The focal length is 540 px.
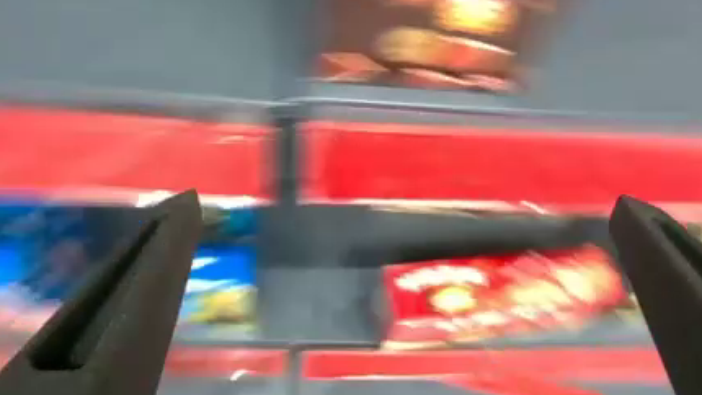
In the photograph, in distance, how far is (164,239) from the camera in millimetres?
106

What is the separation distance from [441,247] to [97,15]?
0.47 metres

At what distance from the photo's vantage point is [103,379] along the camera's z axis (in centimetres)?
7.7

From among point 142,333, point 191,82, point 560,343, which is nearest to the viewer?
point 142,333

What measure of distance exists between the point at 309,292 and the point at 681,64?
0.43 metres

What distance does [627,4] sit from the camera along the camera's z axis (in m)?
0.28

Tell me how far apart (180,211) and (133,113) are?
136 mm

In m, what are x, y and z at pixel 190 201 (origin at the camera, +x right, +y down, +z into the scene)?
(-0.035, 0.001, 0.119)

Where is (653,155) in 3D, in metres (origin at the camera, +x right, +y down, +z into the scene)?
(0.144, -0.020, 0.249)

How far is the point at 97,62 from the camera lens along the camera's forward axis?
23.7 centimetres

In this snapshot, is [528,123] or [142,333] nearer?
[142,333]

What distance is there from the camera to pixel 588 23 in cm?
27.5

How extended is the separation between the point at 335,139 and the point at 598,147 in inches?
4.79

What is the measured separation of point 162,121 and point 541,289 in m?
0.40

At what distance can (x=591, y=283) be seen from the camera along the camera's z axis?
51.7cm

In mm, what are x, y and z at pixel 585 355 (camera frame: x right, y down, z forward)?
(274, 184, 605)

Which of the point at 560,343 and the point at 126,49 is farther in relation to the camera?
the point at 560,343

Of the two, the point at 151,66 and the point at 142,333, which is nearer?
the point at 142,333

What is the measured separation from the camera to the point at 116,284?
9.4 centimetres

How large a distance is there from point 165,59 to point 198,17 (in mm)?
29

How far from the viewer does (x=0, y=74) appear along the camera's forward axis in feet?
0.75

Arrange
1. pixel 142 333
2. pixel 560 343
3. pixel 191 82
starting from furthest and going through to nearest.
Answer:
1. pixel 560 343
2. pixel 191 82
3. pixel 142 333

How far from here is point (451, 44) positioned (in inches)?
8.66
